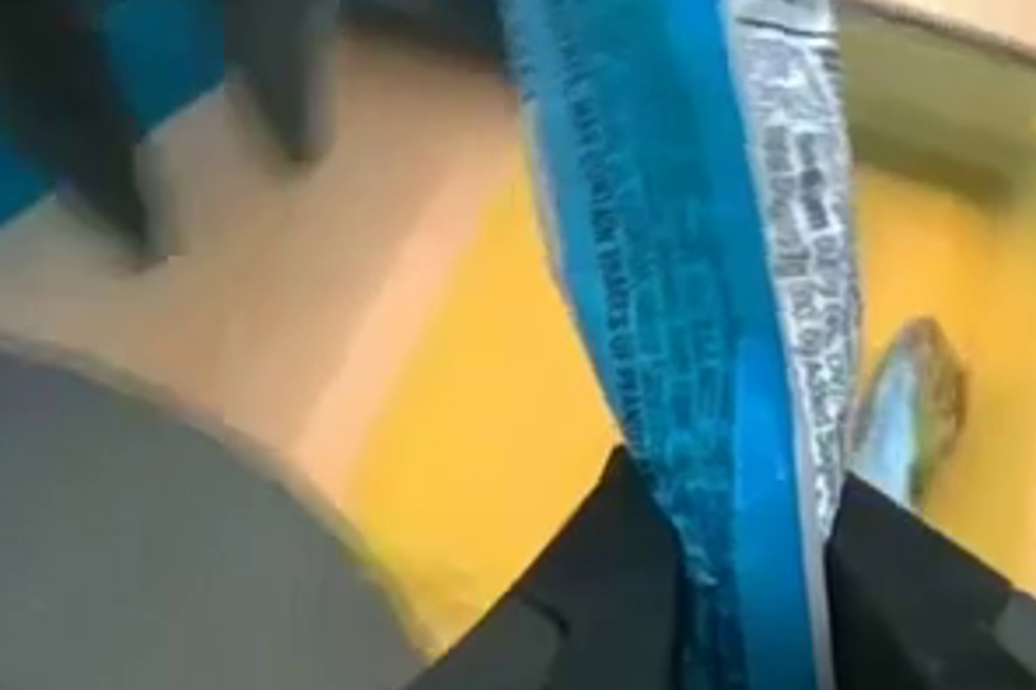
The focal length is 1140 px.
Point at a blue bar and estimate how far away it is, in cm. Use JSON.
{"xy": [670, 222], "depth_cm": 8.7}
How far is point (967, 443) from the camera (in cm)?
38.8
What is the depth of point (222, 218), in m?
0.423
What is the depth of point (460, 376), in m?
0.399
